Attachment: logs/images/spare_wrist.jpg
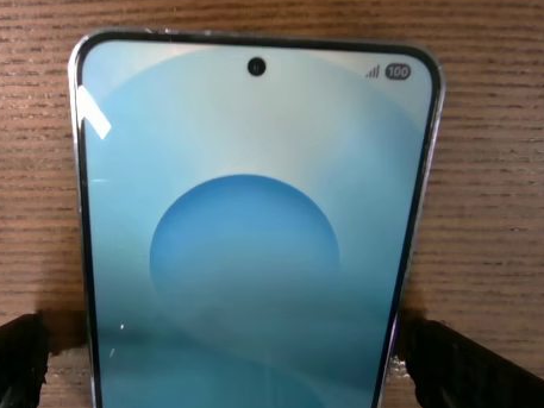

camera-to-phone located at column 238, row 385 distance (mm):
92
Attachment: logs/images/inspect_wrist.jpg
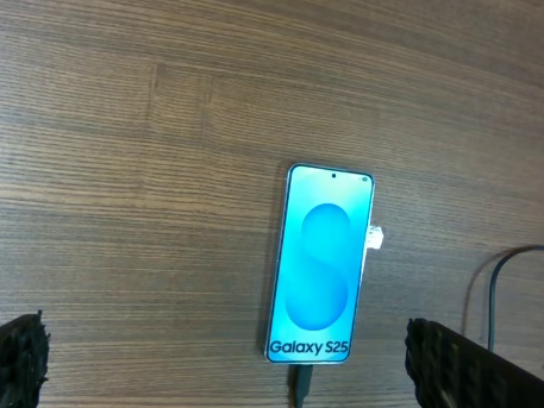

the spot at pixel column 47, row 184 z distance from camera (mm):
224
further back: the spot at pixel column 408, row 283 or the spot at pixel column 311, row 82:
spot at pixel column 408, row 283
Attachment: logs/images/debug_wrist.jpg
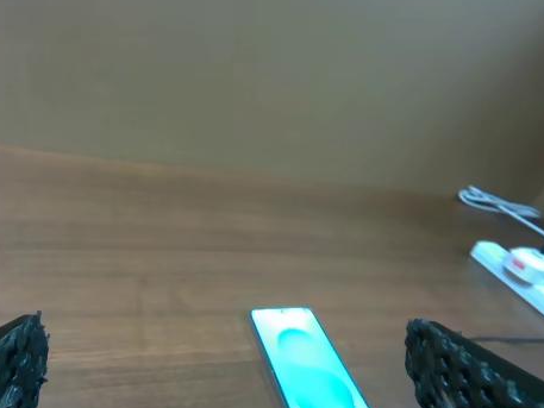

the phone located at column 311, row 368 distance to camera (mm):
335
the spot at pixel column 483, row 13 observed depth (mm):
685
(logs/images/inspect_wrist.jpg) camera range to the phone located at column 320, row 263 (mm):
288
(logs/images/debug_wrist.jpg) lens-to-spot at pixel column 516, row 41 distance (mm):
740
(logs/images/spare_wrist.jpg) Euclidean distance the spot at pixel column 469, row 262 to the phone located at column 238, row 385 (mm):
63
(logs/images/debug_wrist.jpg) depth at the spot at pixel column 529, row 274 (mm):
568
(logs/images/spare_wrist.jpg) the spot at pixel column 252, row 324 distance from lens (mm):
87
